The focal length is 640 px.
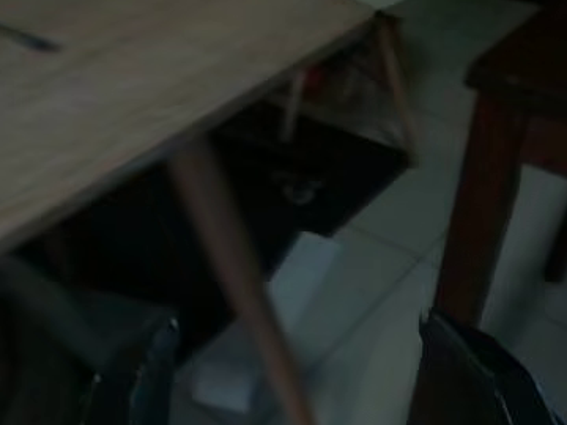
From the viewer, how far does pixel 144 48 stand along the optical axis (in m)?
0.517

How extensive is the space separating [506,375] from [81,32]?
1.776ft

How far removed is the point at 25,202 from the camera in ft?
1.171

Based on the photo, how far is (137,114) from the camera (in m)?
0.432

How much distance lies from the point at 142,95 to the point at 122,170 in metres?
0.091

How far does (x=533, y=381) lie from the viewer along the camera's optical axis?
0.275ft

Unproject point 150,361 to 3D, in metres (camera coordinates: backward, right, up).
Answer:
(-0.090, -0.019, -0.021)

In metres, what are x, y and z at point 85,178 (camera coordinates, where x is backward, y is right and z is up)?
(-0.372, -0.117, 0.020)

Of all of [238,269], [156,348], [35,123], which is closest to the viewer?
[156,348]

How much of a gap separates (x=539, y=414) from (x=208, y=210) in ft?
1.767

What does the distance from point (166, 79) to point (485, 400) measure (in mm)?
421

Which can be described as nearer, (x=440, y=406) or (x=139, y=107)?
(x=440, y=406)

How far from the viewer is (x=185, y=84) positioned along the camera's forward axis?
46.1 centimetres

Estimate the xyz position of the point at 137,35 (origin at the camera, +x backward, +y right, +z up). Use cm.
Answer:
(-53.8, -12.3, 14.8)

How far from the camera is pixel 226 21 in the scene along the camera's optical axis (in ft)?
1.798

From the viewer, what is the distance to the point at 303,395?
81.6cm

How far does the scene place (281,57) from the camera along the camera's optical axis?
0.484 metres

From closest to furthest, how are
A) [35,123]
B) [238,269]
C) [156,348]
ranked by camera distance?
[156,348] → [35,123] → [238,269]

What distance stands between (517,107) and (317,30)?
0.540 feet

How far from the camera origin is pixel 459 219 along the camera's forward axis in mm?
580

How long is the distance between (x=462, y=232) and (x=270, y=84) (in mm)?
235

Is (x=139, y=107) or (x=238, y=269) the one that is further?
(x=238, y=269)
